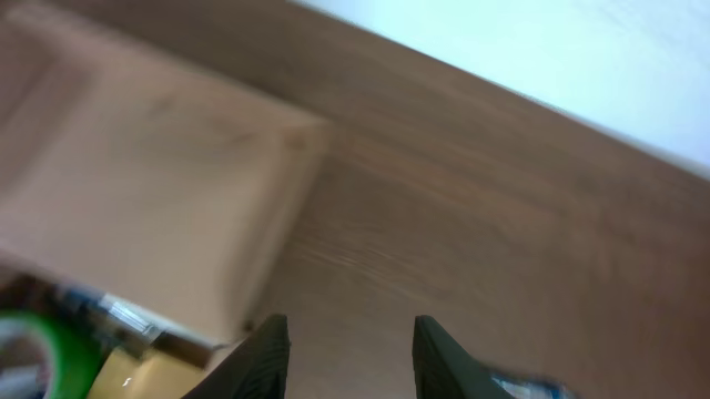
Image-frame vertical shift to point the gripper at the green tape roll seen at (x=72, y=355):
down
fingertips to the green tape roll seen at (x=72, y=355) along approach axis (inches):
4.4
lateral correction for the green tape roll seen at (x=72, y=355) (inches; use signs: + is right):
-7.9
